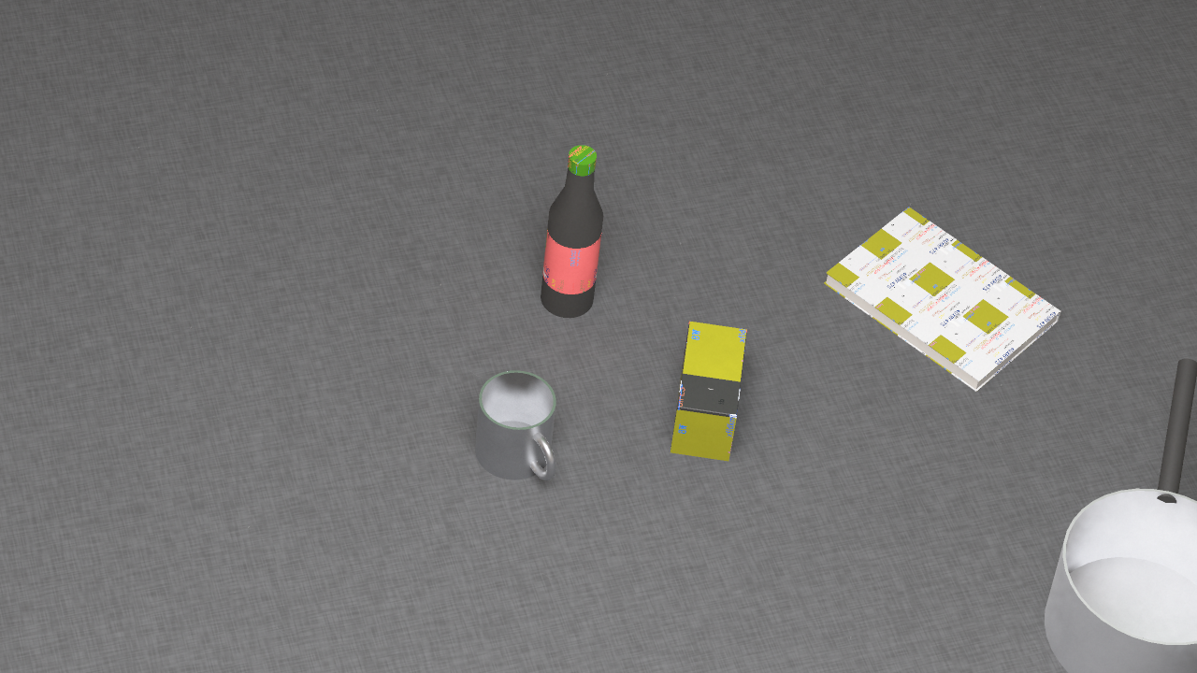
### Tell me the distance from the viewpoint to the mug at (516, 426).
3.34 meters

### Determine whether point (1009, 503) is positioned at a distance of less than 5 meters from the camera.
Yes

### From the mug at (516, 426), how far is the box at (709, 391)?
0.22 meters

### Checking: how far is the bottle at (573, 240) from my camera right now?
3.36 meters

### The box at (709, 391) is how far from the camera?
3.29 meters

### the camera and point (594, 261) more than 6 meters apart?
No

